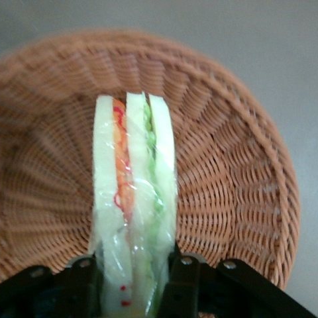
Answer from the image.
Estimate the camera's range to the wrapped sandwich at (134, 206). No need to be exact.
I'd say 14 cm.
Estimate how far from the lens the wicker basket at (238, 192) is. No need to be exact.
The depth is 23 cm.
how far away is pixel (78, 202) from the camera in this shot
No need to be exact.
24 cm from the camera.
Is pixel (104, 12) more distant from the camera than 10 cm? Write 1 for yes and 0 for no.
1
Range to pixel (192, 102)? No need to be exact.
I'd say 21 cm.
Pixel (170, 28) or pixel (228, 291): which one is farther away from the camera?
The more distant is pixel (170, 28).
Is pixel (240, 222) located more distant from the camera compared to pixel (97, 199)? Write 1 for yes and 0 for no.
1
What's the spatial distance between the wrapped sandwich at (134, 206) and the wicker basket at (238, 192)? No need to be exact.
About 13 cm, straight-line.
